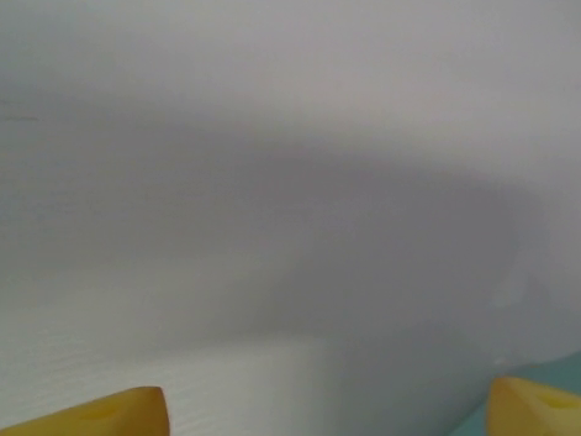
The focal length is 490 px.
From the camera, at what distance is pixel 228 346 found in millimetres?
207

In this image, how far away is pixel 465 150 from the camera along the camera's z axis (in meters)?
0.326

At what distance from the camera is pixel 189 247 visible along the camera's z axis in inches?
8.13

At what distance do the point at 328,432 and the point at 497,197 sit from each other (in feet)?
0.673

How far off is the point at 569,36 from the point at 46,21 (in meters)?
0.450

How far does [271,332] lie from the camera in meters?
0.219

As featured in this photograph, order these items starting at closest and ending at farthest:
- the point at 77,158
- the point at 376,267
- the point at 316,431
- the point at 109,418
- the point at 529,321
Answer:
the point at 109,418
the point at 77,158
the point at 316,431
the point at 376,267
the point at 529,321

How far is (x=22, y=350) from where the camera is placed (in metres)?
0.167

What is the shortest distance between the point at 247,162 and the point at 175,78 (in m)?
0.049

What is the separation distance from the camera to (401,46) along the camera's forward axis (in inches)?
12.27

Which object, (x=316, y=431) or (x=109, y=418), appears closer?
(x=109, y=418)

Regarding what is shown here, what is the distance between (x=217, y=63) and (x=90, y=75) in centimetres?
6.0

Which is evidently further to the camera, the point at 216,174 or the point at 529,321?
the point at 529,321

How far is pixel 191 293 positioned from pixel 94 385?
5.0 centimetres

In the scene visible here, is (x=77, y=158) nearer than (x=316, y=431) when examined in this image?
Yes

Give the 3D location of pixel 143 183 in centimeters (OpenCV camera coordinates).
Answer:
(-6.0, -1.4, 20.2)

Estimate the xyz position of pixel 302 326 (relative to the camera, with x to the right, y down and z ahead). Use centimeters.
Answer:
(0.6, 5.1, 22.8)

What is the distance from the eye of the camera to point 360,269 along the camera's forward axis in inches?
10.00

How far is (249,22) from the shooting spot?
0.250 m

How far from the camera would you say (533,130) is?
0.379 meters

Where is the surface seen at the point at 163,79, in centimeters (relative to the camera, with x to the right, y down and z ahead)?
(-5.6, -6.1, 21.7)

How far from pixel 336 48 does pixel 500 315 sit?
197 millimetres

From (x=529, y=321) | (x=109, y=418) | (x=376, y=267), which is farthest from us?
(x=529, y=321)
